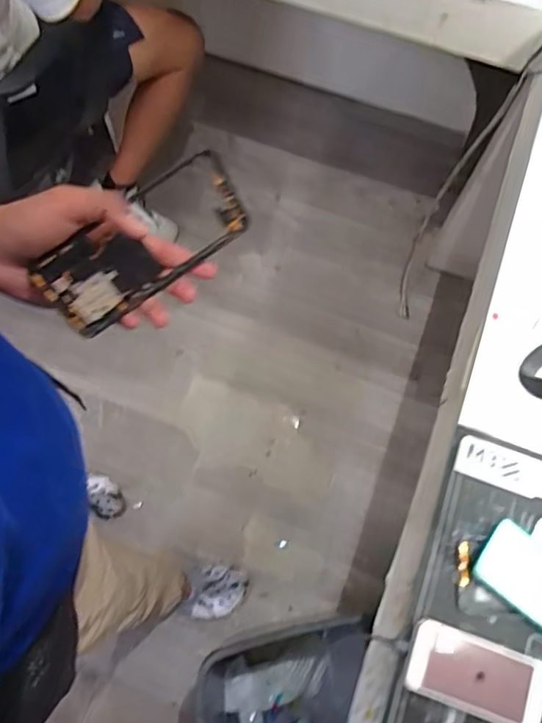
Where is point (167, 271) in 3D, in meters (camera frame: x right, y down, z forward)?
(-0.086, -0.075, 0.472)

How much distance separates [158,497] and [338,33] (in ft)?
4.485

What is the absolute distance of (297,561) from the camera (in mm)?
1325

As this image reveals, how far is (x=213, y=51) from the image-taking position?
5.691 feet

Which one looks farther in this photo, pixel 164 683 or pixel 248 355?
pixel 248 355

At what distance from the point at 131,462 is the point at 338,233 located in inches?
33.95

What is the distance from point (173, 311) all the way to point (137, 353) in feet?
0.516

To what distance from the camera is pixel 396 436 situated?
146.8cm

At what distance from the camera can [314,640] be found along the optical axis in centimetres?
112.2

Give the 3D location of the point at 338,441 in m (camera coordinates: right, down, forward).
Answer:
(0.170, 0.204, 1.436)

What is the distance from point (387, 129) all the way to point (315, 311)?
64.3 centimetres

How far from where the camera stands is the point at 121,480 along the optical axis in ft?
4.509

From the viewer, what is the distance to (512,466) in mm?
657

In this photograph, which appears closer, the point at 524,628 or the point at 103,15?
the point at 524,628

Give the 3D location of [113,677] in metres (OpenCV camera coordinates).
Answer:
(-0.350, 0.700, 1.259)

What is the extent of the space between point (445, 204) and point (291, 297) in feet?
1.786

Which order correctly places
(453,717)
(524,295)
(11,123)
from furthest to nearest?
(11,123), (524,295), (453,717)

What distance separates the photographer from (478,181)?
1206mm

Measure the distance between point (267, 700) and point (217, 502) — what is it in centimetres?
44.5

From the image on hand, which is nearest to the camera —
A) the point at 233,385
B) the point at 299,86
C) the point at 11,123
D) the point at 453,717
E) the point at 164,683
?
the point at 453,717

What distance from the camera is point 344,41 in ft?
5.369

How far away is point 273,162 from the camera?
1.708 metres

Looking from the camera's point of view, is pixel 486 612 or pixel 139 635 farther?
pixel 139 635
